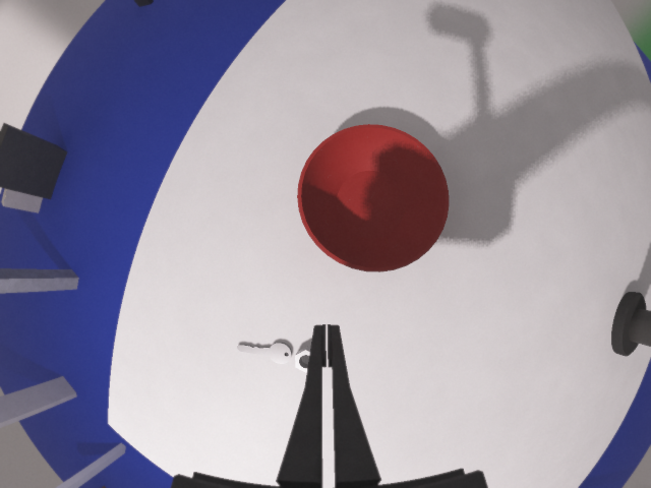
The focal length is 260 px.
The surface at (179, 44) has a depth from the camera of 119.8 centimetres.
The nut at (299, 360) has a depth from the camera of 20.9 centimetres.
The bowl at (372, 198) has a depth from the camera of 21.7 centimetres.
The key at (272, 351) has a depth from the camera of 21.5 centimetres.
